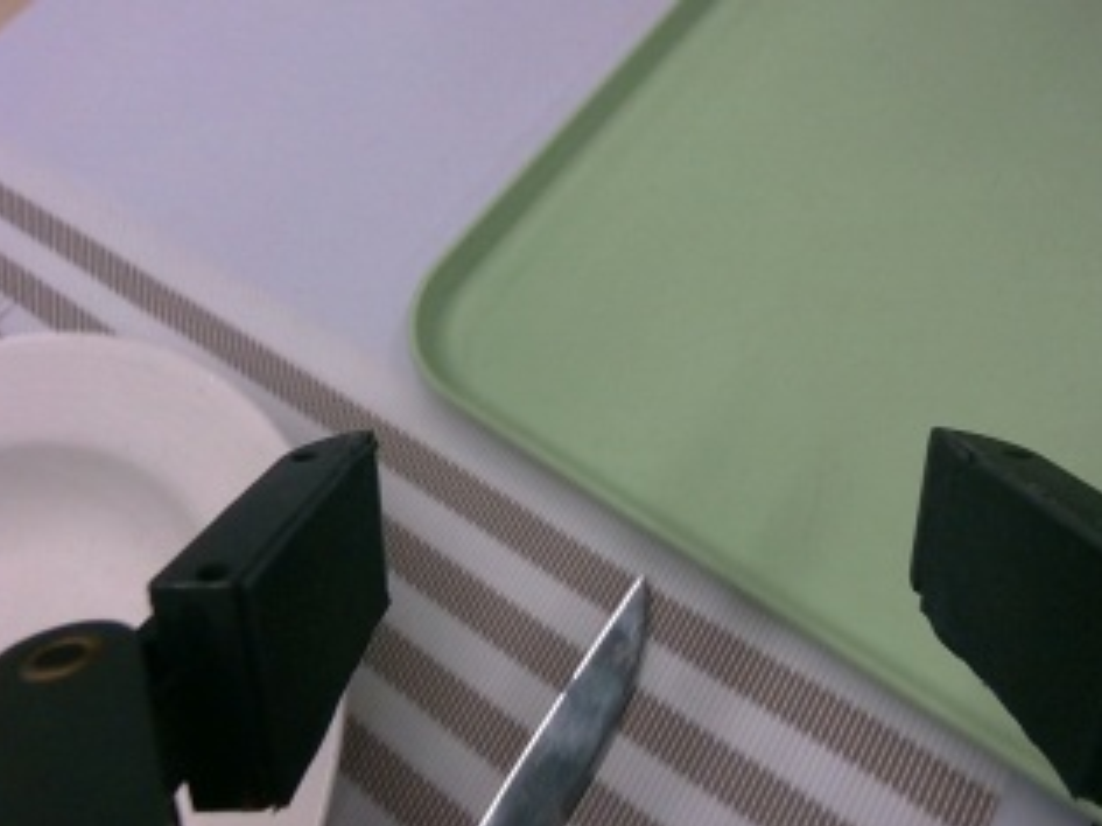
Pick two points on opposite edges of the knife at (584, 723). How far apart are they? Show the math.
Actual size ≈ 1.6 cm
Endpoints: (554, 704), (610, 739)
Apparent size = √((610 − 554)² + (739 − 704)²) = 66 px
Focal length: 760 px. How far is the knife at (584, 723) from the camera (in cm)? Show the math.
Depth = focal length × actual size ÷ apparent size = 760 × 1.6 ÷ 66 = 18.4 cm
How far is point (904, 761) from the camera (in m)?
0.168
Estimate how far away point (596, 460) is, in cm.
21.5
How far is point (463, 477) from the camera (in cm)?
22.2
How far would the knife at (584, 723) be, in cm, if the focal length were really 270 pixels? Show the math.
Depth = focal length × actual size ÷ apparent size = 270 × 1.6 ÷ 66 = 6.5 cm
